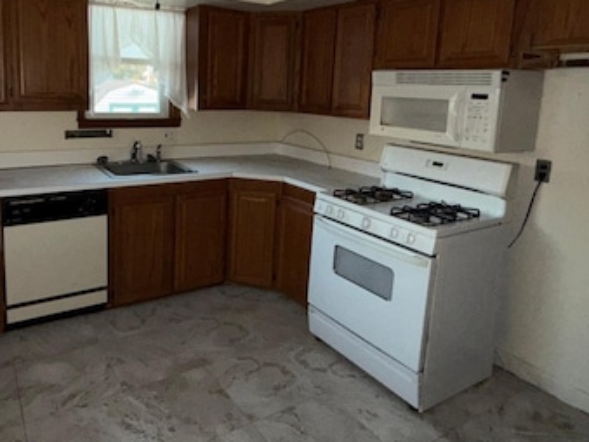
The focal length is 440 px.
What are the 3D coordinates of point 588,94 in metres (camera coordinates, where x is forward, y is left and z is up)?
(2.37, -1.40, 0.65)

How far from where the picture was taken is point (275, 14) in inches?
132

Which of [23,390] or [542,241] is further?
[542,241]

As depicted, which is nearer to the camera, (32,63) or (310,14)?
(32,63)

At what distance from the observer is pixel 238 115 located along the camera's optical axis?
152 inches

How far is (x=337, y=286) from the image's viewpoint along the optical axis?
2.74 meters

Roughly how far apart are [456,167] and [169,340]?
1981mm

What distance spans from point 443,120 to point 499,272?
0.85m

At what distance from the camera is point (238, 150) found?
393 cm

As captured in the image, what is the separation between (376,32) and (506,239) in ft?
4.73

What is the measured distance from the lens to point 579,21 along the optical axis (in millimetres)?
2033

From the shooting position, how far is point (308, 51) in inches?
130

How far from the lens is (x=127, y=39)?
2.99 meters

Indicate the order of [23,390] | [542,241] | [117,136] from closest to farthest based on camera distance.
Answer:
[23,390], [542,241], [117,136]

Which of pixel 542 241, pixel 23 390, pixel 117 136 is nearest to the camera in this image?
pixel 23 390

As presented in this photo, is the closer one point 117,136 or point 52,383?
point 52,383

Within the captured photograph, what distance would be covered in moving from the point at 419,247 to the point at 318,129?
5.80ft

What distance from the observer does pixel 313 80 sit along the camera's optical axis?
3285mm

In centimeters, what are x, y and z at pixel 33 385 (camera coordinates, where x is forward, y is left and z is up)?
(224, 135, -83)

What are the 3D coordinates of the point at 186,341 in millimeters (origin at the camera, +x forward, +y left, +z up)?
(2769, 679, -706)

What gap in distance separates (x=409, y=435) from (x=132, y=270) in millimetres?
1845

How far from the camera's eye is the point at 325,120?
3686 mm

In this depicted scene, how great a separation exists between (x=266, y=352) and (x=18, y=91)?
87.0 inches
